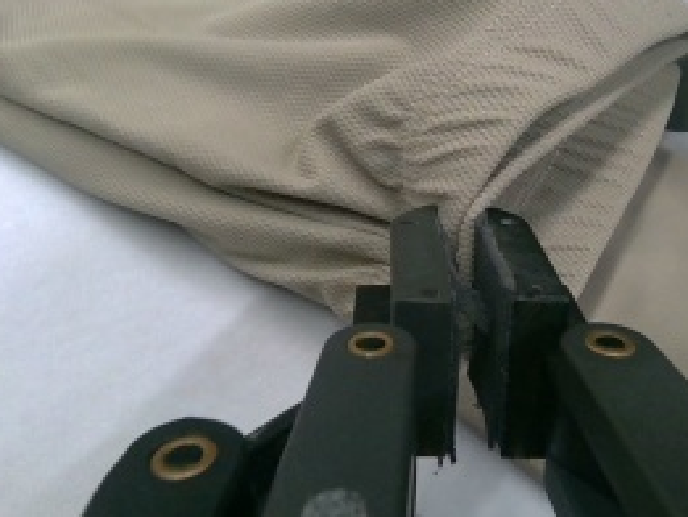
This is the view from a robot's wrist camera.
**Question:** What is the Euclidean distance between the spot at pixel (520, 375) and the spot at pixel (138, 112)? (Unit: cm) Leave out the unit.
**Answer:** 13.2

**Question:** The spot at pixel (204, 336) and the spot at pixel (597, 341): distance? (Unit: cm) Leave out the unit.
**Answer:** 9.1

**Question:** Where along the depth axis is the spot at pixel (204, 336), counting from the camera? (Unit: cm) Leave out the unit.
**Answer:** 13.5

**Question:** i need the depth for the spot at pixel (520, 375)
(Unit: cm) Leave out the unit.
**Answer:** 7.6

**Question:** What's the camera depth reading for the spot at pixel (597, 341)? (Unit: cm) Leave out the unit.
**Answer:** 7.0

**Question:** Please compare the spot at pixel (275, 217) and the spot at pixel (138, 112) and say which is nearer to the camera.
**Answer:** spot at pixel (275, 217)

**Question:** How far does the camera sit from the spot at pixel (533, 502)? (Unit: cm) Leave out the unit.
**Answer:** 11.9

